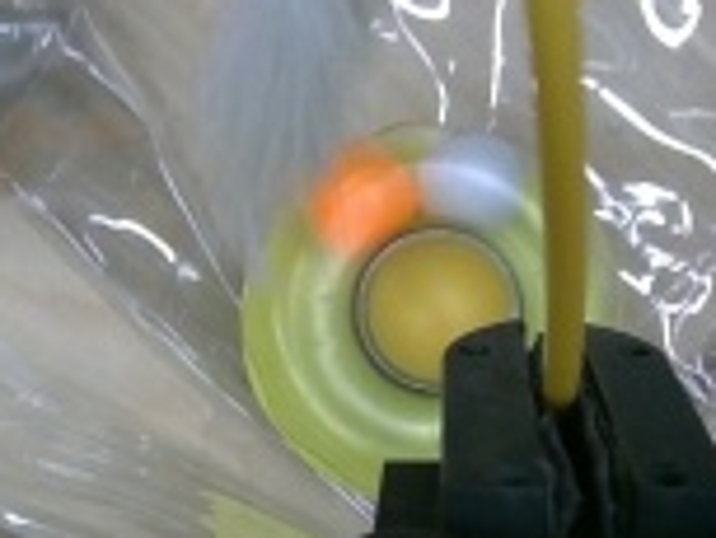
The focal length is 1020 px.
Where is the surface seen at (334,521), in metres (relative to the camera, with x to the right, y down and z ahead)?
(-0.006, 0.070, 0.278)

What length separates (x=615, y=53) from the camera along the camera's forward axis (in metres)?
0.28

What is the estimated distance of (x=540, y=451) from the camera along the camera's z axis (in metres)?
0.08

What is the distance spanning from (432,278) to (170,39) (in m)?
0.10

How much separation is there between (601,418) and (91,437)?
20.6cm

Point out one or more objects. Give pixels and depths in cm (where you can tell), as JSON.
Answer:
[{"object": "thin yellow rod", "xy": [545, 67]}, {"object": "white feather", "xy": [287, 25], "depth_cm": 27.1}]

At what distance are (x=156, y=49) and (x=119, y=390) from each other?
3.48 inches

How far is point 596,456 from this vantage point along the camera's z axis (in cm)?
8.5

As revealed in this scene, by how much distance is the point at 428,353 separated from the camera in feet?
0.70

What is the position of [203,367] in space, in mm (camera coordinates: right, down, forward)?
(-40, 26, 273)

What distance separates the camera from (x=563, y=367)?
9.4 cm

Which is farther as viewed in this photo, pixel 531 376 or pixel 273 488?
pixel 273 488

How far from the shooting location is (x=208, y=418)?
0.899 feet

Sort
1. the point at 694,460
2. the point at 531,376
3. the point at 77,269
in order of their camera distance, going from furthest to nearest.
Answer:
the point at 77,269 → the point at 531,376 → the point at 694,460

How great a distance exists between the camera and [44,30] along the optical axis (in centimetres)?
26.6

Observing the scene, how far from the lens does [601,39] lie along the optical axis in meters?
0.28

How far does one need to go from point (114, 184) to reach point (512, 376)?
18.6 centimetres

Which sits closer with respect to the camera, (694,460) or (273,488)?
(694,460)
